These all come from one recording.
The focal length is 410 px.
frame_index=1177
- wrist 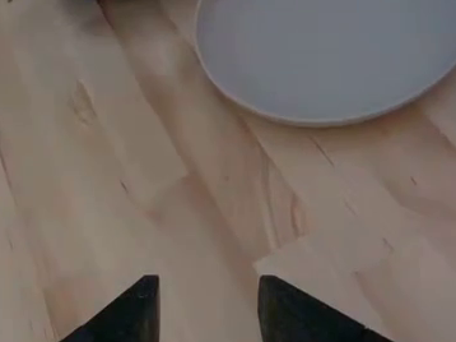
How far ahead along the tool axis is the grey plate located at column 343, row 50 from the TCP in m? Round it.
About 0.21 meters.
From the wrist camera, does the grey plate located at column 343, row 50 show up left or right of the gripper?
Right.
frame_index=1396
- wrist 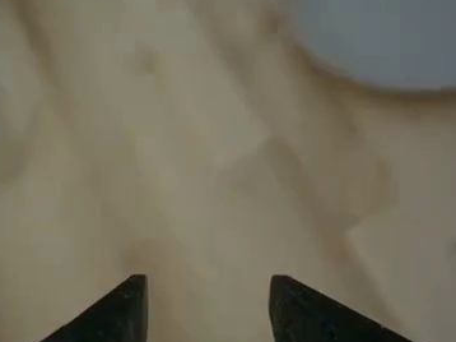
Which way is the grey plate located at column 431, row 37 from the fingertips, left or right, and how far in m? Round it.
0.15 meters to the right.
